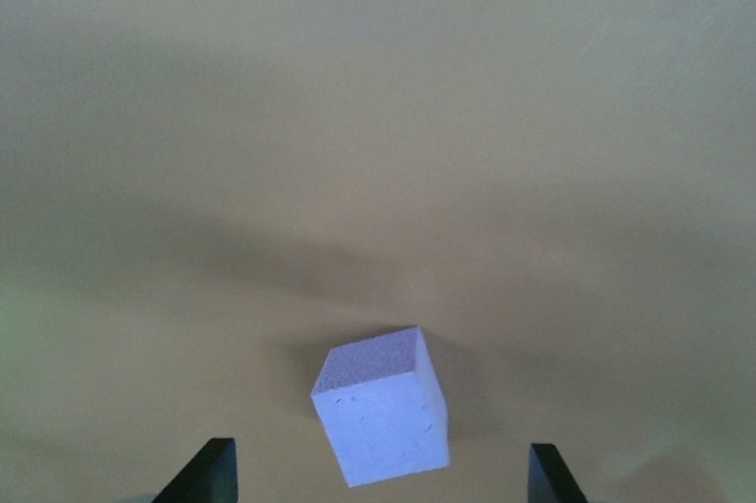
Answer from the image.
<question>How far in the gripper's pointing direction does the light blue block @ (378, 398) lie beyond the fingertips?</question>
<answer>approximately 9.5 cm</answer>
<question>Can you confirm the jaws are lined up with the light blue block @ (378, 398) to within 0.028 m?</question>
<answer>yes</answer>
